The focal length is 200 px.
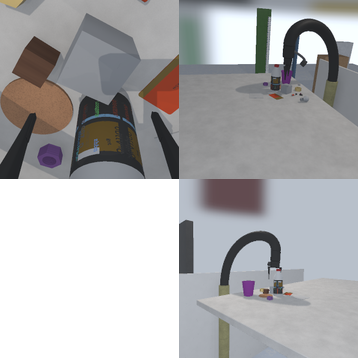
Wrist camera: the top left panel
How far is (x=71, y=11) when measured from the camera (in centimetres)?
19.0

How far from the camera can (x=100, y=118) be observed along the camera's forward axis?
0.601 feet

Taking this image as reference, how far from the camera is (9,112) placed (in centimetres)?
26.1

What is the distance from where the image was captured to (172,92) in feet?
0.771

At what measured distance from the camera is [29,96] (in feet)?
0.801

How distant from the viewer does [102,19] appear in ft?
0.631

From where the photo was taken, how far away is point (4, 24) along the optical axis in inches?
7.84

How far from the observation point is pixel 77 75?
0.554 feet
